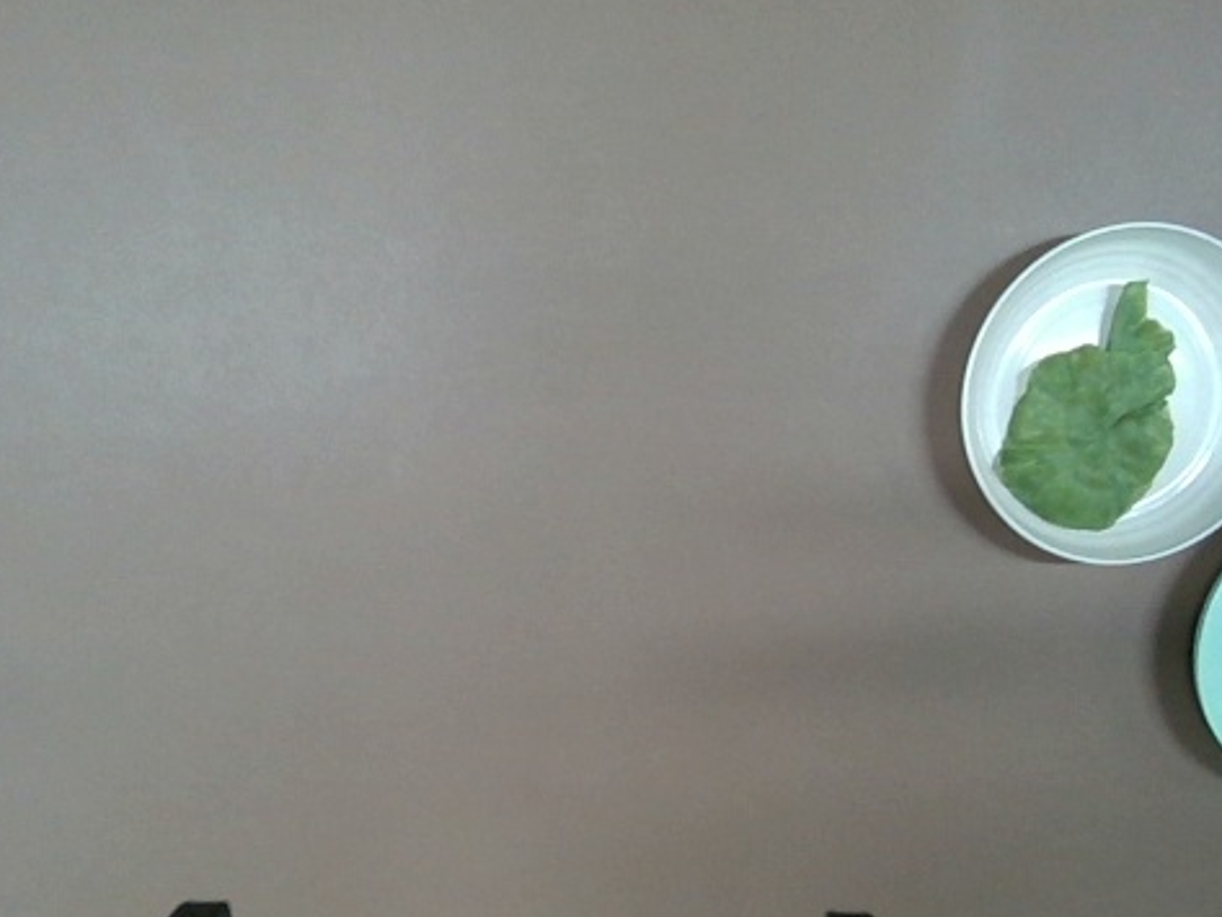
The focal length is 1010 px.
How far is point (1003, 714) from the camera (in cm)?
64.2
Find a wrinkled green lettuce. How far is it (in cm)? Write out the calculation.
Location: (1091, 430)
Edge pixels: (1019, 500), (1171, 348)
Size in the image = sqrt((1171 - 1019)**2 + (500 - 348)**2) = 215 px
Actual size ~ 12.3 cm
Depth = focal length * actual size / size in the image = 1010 * 12.3 / 215 = 57.8 cm
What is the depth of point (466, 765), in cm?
63.8
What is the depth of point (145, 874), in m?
0.645
